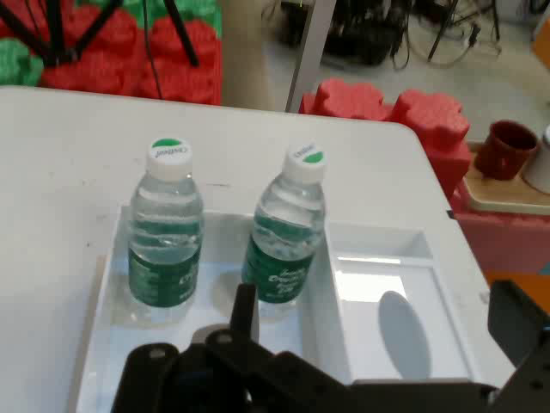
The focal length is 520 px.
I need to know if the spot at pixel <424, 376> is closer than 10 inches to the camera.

No

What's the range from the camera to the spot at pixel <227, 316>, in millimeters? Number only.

498

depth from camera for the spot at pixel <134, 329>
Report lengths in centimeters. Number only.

47.3

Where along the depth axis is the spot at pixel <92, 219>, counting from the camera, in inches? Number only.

21.9

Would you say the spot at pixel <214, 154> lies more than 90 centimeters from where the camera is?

No

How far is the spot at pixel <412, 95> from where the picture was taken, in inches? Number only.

37.3

